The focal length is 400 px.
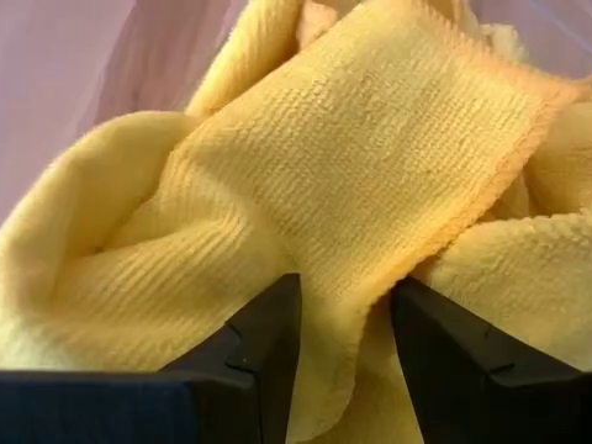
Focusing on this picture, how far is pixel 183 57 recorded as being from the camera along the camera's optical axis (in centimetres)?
20.8

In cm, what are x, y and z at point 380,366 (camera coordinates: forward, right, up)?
(10.9, 2.3, -4.0)

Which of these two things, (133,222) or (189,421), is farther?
(133,222)

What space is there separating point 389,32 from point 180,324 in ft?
0.292

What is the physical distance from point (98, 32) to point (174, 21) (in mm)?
37

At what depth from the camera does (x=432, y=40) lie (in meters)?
0.103

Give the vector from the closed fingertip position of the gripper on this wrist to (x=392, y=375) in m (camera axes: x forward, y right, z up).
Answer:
(0.001, 0.012, -0.023)

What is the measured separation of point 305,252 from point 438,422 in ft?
0.168

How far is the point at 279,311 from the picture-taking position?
8.1 cm

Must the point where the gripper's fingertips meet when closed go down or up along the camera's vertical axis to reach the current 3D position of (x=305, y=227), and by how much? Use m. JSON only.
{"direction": "up", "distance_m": 0.019}

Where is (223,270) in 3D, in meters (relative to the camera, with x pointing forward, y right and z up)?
(0.097, -0.017, -0.012)

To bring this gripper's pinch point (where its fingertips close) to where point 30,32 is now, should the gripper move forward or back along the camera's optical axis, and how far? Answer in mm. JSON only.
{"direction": "forward", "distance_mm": 88}

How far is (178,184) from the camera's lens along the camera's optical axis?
0.102 metres

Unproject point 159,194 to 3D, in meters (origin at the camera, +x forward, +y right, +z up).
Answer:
(0.105, -0.035, 0.007)

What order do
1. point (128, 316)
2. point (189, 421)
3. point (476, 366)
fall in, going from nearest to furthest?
1. point (189, 421)
2. point (476, 366)
3. point (128, 316)

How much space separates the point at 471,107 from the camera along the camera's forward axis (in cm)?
10.1

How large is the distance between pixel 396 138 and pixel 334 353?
0.058 m

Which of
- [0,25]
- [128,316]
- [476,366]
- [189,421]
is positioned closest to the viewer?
[189,421]

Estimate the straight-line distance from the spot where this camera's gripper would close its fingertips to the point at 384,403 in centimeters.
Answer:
3.3

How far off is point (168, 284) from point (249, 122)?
0.144 feet

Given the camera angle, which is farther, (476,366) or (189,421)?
(476,366)

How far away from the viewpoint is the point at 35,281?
90 millimetres

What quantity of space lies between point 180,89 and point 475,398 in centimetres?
19.4

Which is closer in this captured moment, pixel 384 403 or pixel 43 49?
pixel 384 403

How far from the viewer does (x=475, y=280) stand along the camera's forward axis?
0.093 meters

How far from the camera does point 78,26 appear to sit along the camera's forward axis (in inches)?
7.93

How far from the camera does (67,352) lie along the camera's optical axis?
0.278 feet
